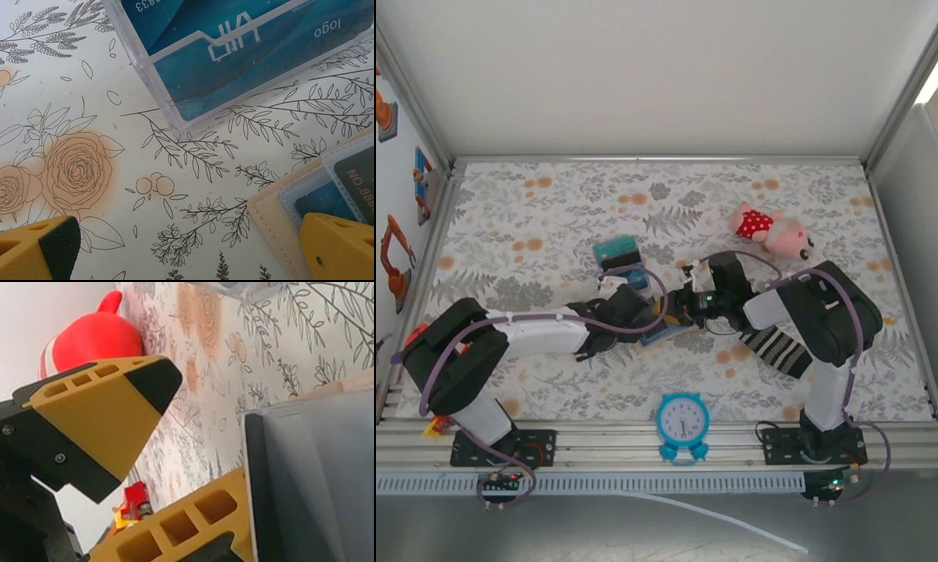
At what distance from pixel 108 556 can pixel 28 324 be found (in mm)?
568

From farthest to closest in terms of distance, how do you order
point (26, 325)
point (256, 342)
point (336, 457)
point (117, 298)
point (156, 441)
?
1. point (26, 325)
2. point (117, 298)
3. point (156, 441)
4. point (256, 342)
5. point (336, 457)

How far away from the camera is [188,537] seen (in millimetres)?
124

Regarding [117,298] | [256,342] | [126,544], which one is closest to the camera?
[126,544]

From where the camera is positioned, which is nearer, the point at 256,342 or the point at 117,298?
the point at 256,342

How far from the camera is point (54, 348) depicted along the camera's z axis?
45.8cm

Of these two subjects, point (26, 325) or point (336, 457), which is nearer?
point (336, 457)

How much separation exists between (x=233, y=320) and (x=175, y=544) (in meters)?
0.10

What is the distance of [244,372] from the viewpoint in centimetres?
19.5

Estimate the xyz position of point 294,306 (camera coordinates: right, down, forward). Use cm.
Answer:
(3.3, -3.6, 14.5)

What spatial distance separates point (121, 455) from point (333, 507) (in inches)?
5.56

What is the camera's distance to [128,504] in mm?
554

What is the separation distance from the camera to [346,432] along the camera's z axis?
103 millimetres

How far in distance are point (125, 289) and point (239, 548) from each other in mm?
408

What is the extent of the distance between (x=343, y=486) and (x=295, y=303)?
0.06 metres

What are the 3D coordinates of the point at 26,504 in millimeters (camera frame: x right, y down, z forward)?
(-58, 30, 186)

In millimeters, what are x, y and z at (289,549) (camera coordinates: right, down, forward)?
(26, 33, 122)

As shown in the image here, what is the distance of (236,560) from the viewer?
0.12m

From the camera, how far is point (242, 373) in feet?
0.65

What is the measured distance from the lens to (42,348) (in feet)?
2.15

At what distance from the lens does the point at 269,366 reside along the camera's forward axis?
169 millimetres

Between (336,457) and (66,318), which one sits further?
(66,318)

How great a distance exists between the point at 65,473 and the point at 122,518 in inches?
13.67
